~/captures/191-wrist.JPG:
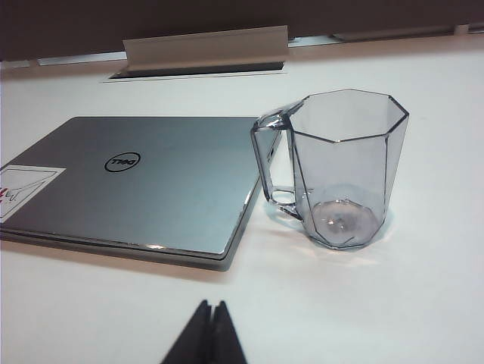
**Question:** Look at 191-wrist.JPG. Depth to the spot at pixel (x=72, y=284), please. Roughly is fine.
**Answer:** 28 cm

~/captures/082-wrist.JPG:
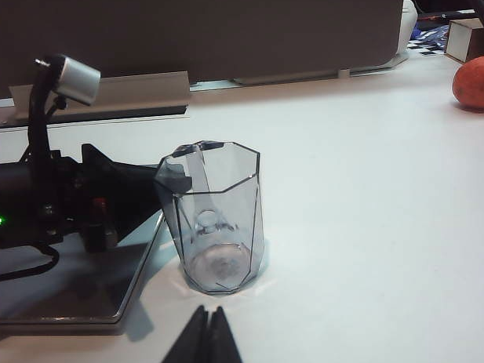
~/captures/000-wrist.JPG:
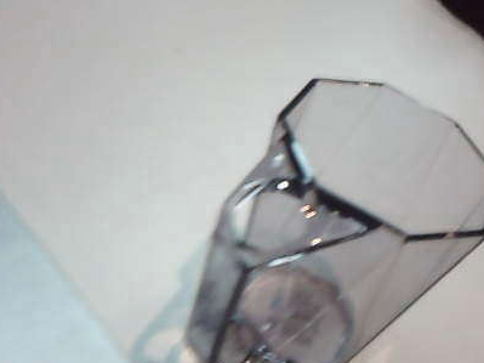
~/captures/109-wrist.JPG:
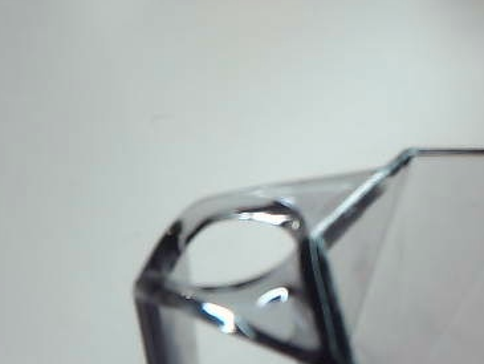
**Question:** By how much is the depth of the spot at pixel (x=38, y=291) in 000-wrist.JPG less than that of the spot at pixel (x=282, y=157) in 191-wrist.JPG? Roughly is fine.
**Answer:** 19 cm

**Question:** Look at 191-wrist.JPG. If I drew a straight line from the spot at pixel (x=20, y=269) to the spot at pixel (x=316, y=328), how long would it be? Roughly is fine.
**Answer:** 26 cm

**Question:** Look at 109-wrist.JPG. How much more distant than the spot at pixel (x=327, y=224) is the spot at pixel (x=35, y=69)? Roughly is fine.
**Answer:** 8 cm

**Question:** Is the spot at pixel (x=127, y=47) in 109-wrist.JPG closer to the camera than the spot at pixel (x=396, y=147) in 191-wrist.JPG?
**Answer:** no

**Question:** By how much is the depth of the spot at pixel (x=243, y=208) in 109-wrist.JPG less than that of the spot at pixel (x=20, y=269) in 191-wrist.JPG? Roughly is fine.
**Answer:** 5 cm

